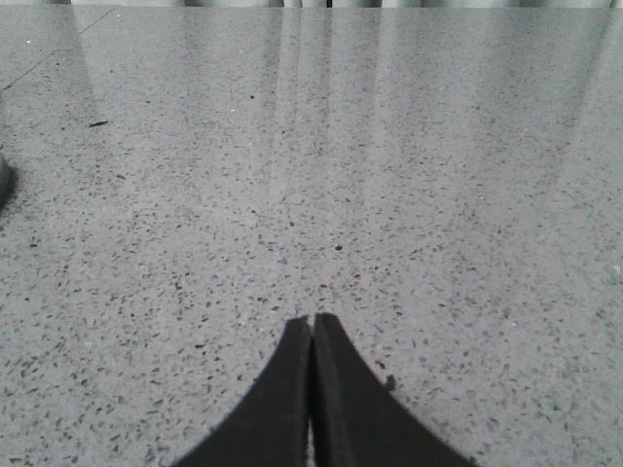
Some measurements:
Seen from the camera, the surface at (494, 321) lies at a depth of 17.7 cm.
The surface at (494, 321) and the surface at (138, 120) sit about 24.7 cm from each other.
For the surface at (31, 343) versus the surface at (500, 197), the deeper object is the surface at (500, 197).
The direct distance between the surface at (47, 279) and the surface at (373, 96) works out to 24.3 cm.
